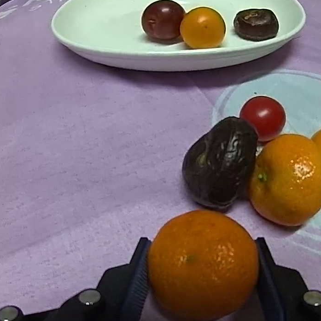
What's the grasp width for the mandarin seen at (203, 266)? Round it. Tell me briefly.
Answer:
4 cm wide.
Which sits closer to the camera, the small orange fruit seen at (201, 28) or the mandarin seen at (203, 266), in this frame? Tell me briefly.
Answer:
Looks like the mandarin.
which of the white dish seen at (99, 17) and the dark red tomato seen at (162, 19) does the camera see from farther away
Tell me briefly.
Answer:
That would be the white dish.
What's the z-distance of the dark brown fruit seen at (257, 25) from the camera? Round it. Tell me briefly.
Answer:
It's 23 cm away.
